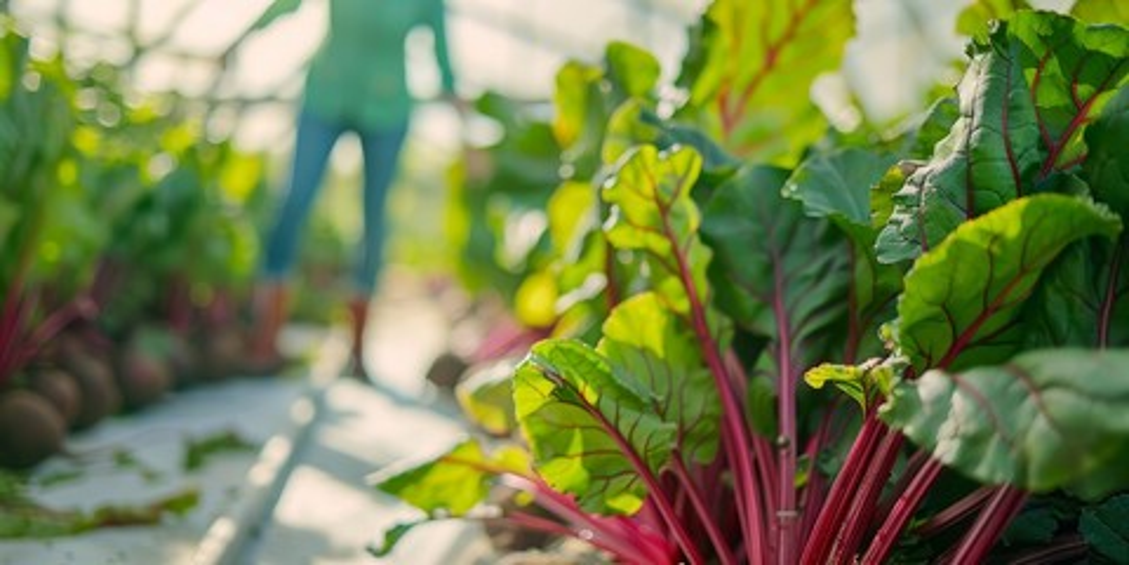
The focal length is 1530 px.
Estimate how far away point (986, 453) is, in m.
0.92
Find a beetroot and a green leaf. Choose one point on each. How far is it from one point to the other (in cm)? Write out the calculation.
Beetroot: pixel (92, 387), depth ≈ 185.6 cm
Green leaf: pixel (970, 156), depth ≈ 103.6 cm
Gap in the image plane ≈ 87.1 cm
Depth gap = 185.6 - 103.6 = 82.0 cm
Total distance = sqrt(gap in the image plane^2 + depth gap^2) = sqrt(87.1^2 + 82.0^2) = 119.6 cm
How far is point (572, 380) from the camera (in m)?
1.06
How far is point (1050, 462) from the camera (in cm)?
89.1
